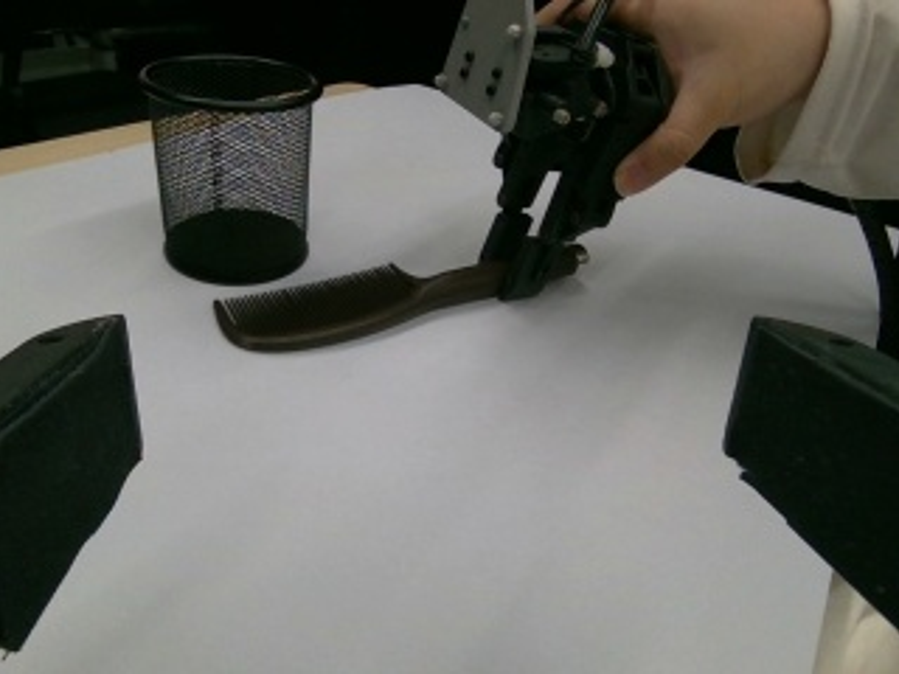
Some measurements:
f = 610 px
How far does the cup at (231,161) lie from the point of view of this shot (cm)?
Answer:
29.3 cm
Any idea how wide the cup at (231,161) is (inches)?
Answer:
2.9 in
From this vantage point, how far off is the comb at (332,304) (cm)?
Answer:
31.8 cm
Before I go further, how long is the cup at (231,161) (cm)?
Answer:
12.7 cm
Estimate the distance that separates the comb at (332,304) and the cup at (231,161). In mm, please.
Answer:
86 mm
